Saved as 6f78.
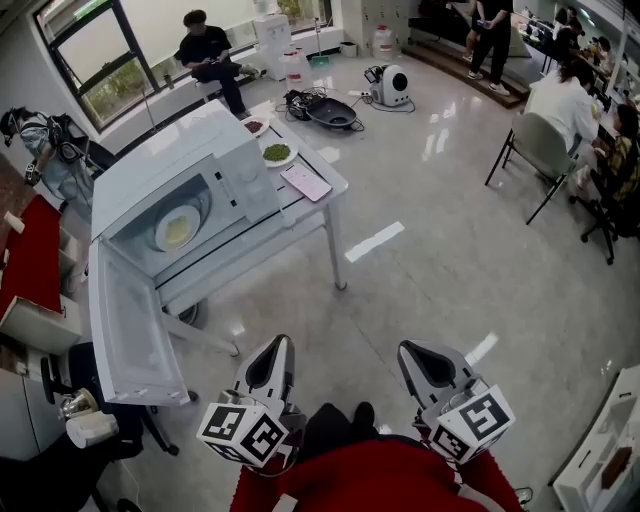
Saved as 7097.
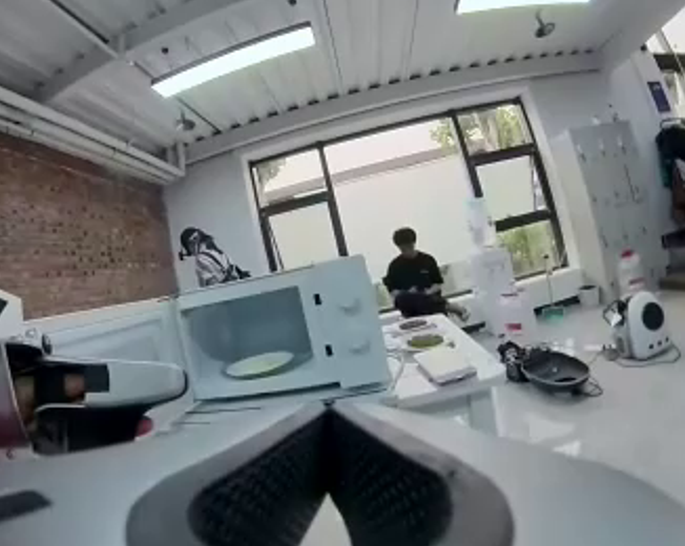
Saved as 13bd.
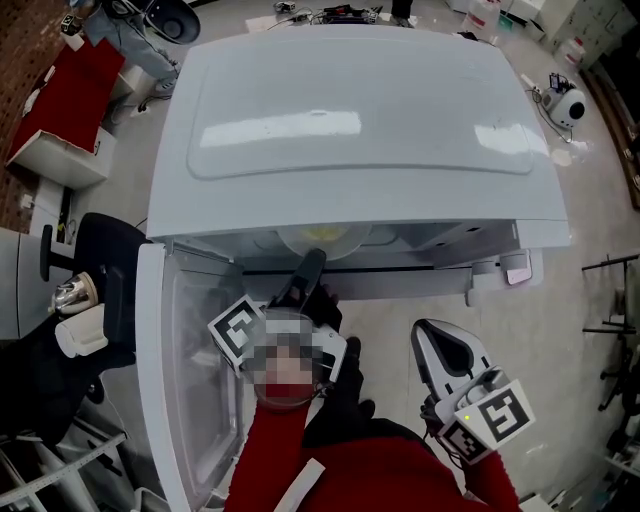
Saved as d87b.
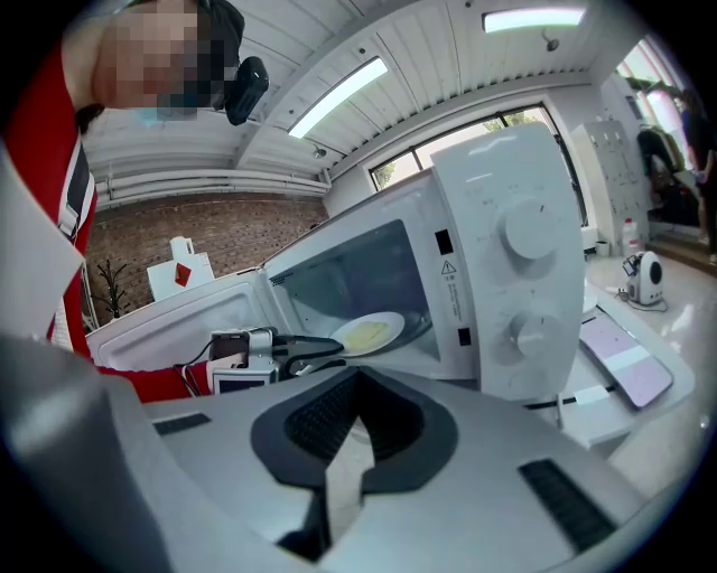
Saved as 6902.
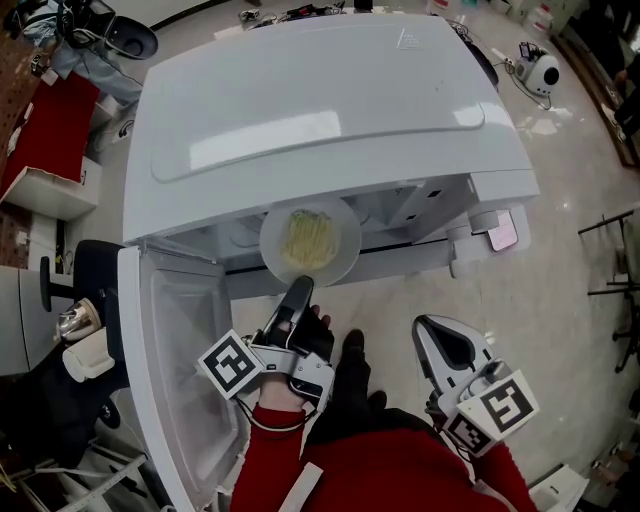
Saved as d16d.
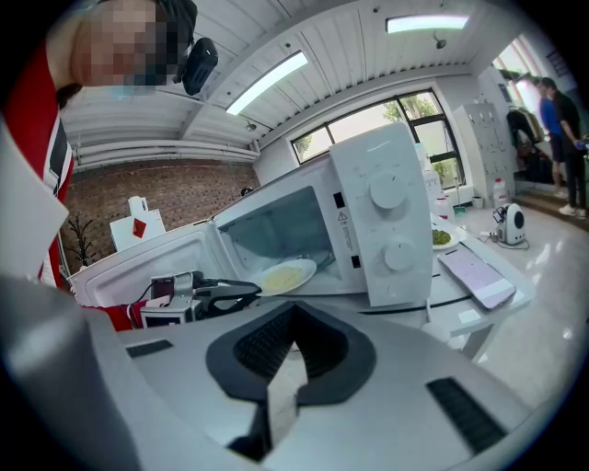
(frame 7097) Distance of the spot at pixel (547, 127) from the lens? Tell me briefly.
The camera is 2.70 metres from the spot at pixel (547, 127).
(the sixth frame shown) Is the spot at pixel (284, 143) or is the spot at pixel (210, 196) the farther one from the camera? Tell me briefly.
It would be the spot at pixel (284, 143).
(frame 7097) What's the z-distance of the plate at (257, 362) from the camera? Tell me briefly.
It's 0.65 metres away.
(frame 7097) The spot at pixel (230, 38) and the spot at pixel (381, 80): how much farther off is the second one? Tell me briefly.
1.01 metres more distance.
